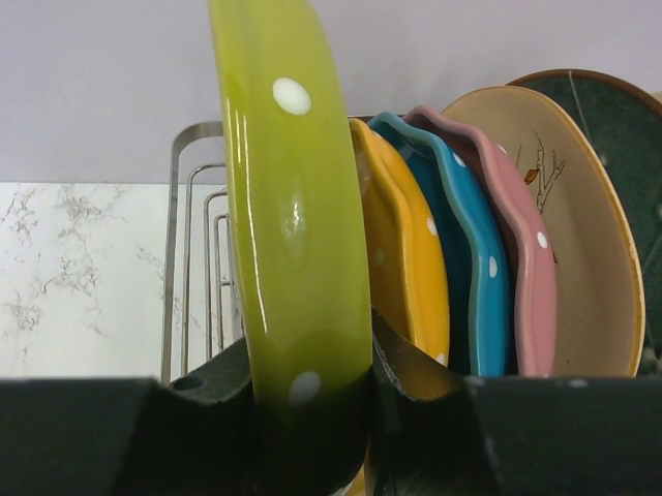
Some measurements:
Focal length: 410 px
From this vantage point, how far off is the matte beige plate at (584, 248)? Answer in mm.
approx. 165 mm
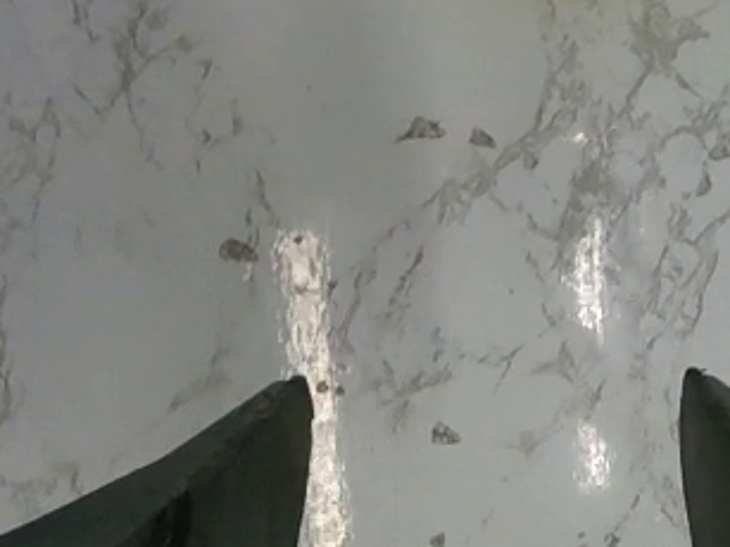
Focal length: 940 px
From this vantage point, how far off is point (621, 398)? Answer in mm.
approx. 311 mm
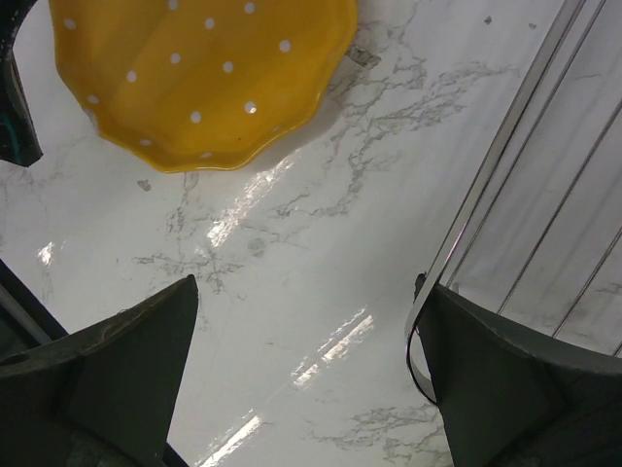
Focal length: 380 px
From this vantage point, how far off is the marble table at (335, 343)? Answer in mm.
approx. 252 mm
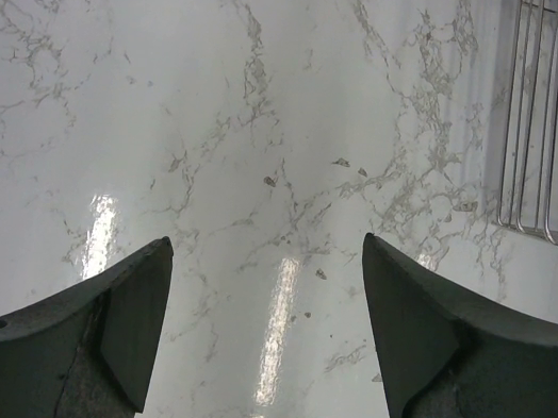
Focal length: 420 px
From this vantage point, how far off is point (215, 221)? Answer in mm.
approx. 313 mm
